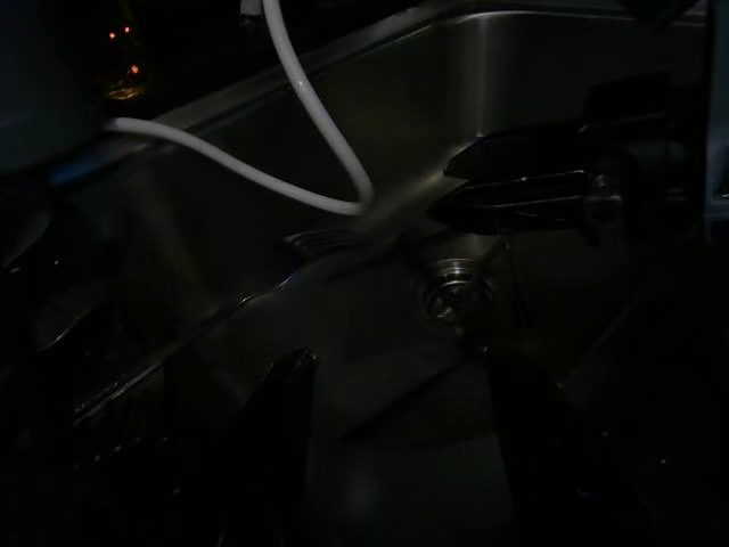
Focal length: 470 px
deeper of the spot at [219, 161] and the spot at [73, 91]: the spot at [219, 161]
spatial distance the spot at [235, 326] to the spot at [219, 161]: 15.9 centimetres
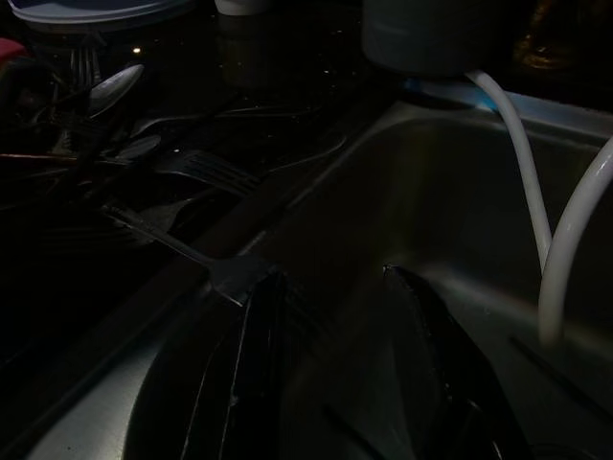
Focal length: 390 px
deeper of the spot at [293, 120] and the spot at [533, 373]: the spot at [533, 373]
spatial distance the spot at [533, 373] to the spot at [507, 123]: 23.2 centimetres
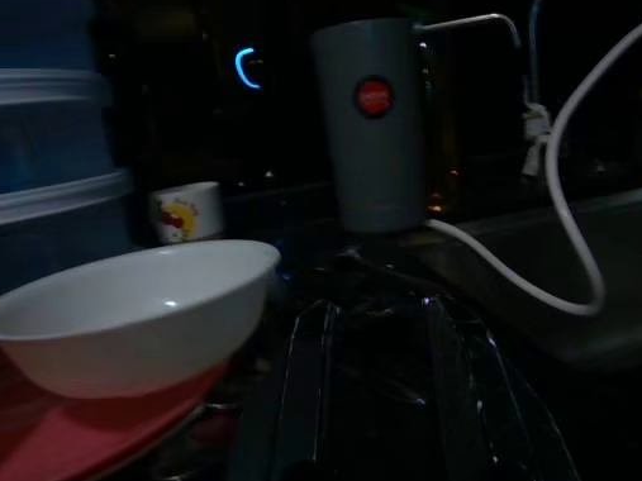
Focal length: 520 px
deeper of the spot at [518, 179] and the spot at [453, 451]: the spot at [518, 179]
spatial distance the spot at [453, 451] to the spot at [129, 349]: 19.7 centimetres
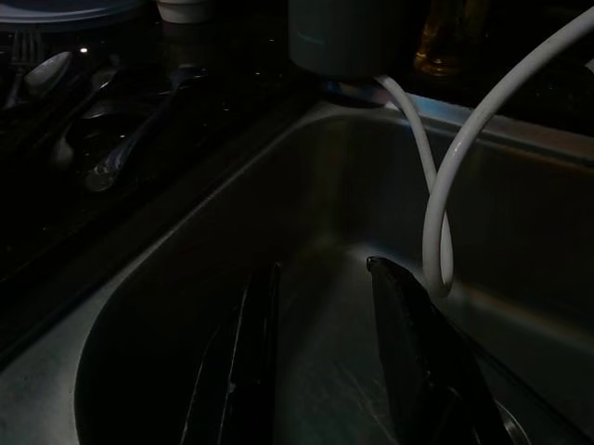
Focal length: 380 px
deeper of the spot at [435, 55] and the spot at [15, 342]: the spot at [435, 55]
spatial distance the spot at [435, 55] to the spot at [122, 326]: 35.1 centimetres
